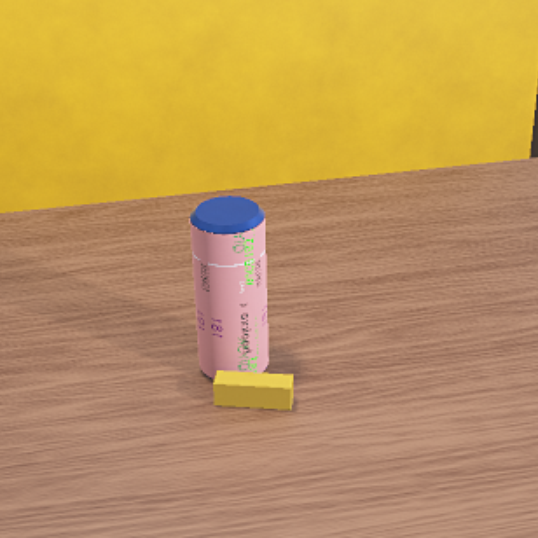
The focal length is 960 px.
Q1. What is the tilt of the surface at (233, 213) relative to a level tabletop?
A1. 0 degrees

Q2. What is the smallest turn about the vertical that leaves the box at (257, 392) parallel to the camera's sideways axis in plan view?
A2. 7 degrees

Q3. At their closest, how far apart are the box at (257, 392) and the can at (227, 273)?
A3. 0.3 inches

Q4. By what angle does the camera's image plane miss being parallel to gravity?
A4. 31 degrees

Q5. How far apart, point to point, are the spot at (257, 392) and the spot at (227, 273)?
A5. 3.5 inches

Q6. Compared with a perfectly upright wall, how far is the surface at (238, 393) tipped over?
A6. 2 degrees

